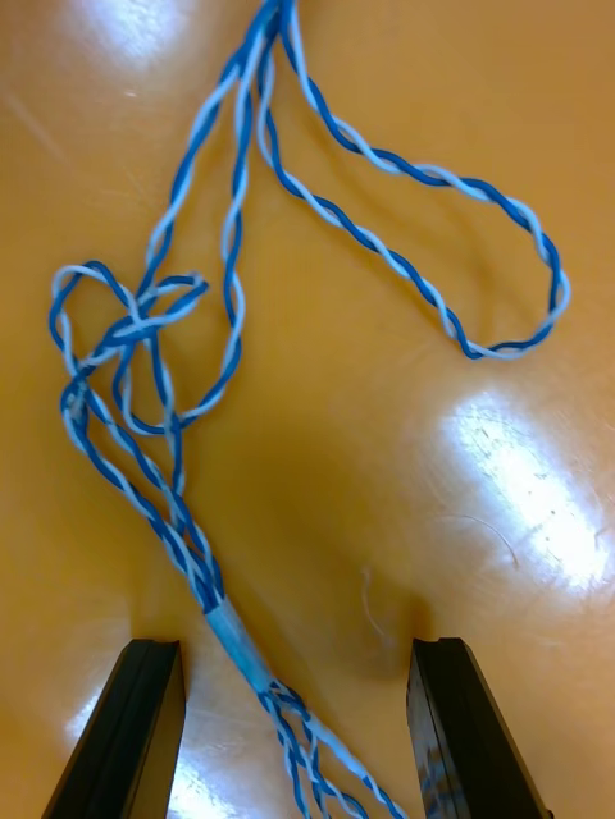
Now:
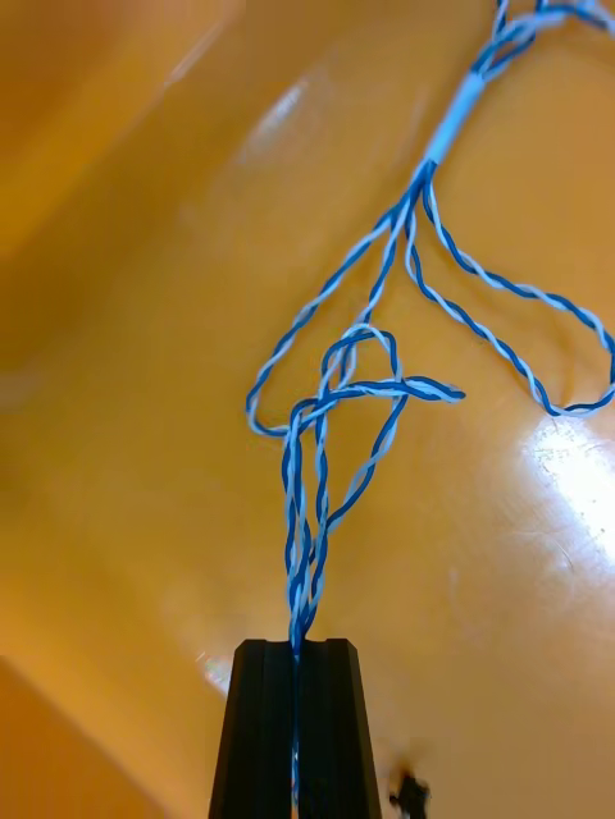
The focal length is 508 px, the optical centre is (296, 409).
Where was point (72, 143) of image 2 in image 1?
out of view
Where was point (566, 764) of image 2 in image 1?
hidden
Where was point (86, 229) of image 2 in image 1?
out of view
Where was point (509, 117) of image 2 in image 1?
out of view
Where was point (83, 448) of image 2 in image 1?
out of view
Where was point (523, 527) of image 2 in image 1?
[454, 514]
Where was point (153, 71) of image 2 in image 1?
out of view
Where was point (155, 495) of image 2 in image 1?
out of view
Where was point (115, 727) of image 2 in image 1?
out of view
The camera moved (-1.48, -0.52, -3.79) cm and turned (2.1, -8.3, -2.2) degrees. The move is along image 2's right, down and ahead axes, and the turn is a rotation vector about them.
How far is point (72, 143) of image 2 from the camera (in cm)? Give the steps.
Match in image 1: out of view, so can't triangulate
Depth ~ 11.8 cm
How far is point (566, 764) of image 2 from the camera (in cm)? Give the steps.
Match in image 1: hidden, so can't triangulate
Depth ~ 14.7 cm
